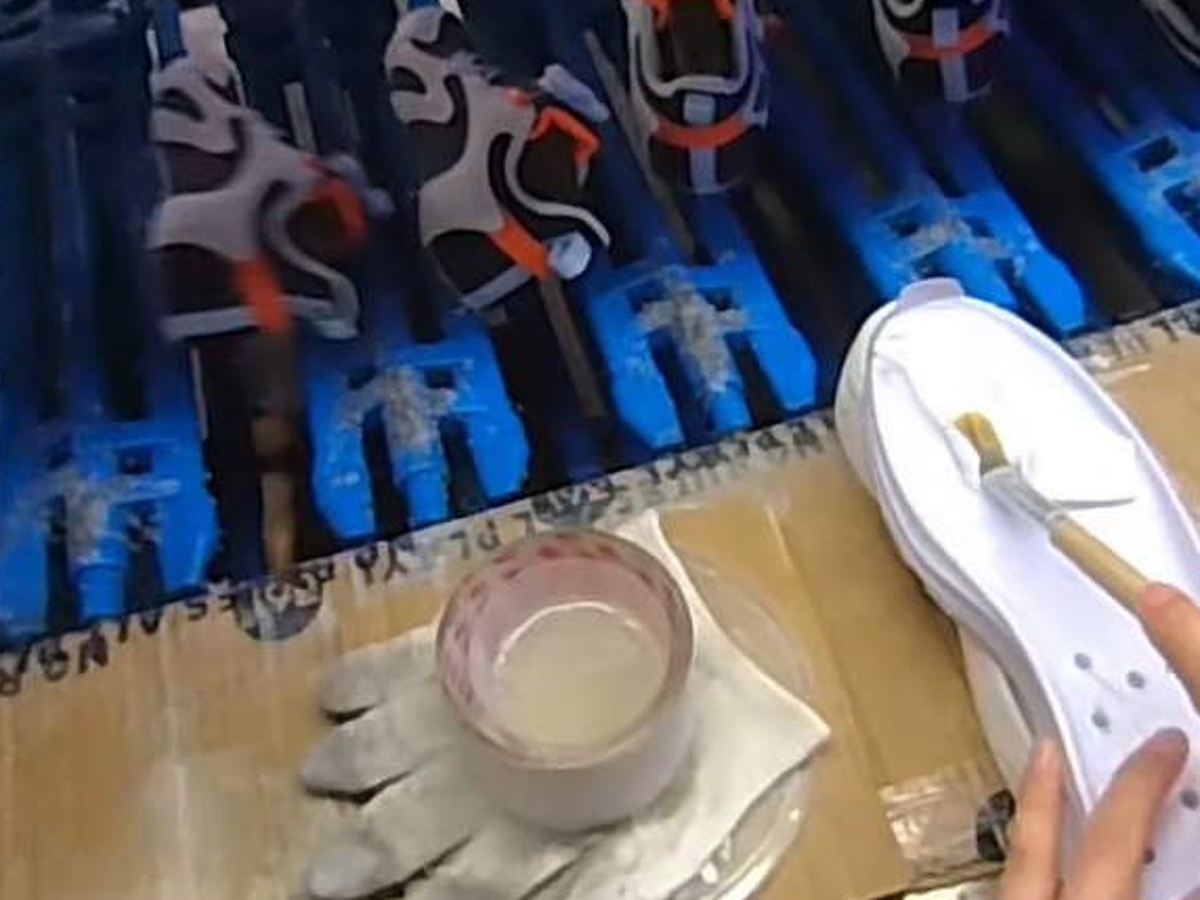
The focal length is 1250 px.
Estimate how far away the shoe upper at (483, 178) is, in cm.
62.9
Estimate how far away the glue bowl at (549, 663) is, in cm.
41.6
